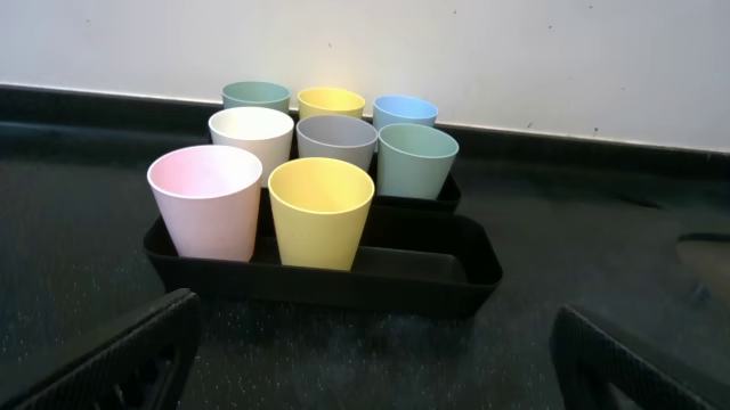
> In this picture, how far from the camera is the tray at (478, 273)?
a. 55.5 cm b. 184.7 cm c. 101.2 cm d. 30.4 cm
d.
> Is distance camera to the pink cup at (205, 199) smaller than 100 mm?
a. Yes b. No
b.
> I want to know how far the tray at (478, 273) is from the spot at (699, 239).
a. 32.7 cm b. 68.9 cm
a.
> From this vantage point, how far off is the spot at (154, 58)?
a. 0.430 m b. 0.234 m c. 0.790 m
a.
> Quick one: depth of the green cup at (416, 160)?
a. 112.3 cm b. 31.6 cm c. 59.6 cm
b.
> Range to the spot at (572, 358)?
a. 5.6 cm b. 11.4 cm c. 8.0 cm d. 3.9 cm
c.
